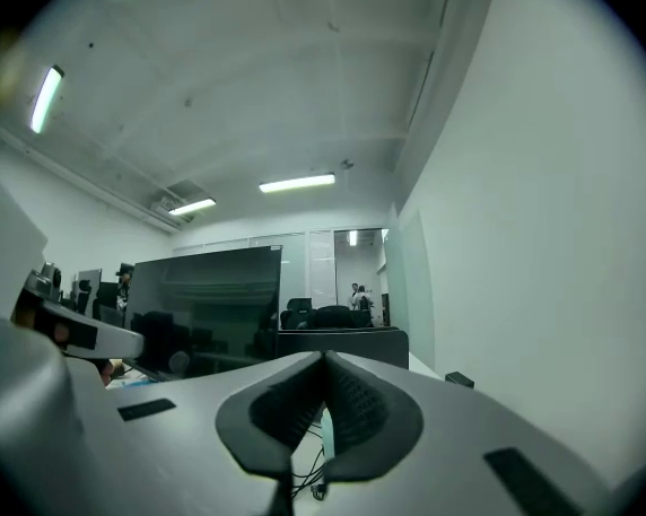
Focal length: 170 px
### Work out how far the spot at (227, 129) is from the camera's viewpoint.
Roughly 2.429 metres

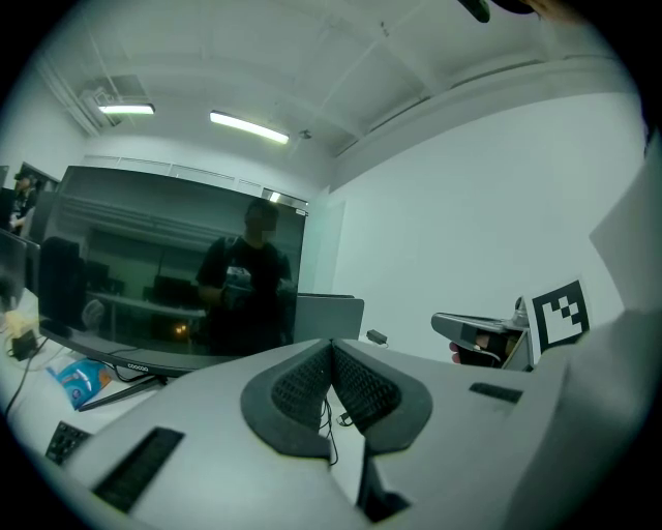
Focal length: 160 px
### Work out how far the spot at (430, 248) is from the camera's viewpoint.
Roughly 1.361 metres

